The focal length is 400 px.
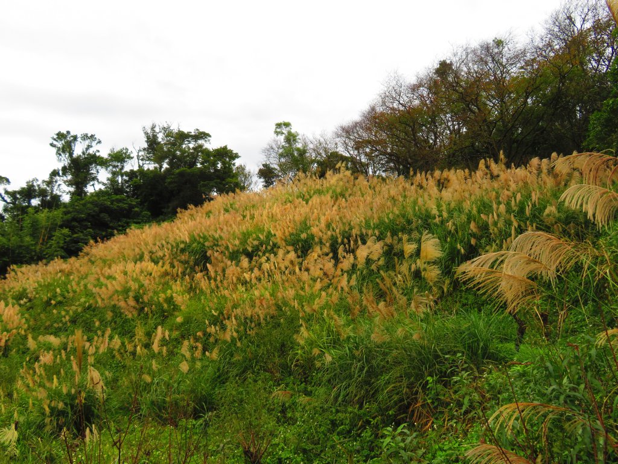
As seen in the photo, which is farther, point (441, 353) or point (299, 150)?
point (299, 150)

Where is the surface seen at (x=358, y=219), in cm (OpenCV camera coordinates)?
(78, -19, 623)

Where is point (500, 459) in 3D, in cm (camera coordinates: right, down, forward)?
(79, 94, 164)

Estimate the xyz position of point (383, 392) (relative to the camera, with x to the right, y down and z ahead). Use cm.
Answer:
(58, 125, 309)

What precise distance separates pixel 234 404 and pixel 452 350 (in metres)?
2.01

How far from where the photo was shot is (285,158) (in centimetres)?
4600

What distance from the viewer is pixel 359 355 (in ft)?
11.3

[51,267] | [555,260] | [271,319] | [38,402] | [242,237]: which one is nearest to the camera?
[555,260]

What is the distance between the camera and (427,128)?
88.0 ft

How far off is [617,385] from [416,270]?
129 inches

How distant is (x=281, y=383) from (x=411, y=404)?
136 centimetres

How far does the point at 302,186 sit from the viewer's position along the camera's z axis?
987 cm

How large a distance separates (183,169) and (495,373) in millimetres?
23587

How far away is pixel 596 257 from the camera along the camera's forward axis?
378 cm

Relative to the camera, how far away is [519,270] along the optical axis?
2336 mm

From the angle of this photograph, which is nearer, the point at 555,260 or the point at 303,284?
the point at 555,260

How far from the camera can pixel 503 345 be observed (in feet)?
10.5

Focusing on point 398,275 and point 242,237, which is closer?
point 398,275

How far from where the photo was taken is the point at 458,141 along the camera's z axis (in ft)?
76.8

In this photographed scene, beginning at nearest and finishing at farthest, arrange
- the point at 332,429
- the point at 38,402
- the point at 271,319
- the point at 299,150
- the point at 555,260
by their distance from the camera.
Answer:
the point at 555,260
the point at 332,429
the point at 38,402
the point at 271,319
the point at 299,150

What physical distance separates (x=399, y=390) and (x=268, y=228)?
4.59m

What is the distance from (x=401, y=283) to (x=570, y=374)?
252cm

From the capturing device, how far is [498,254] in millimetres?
2350
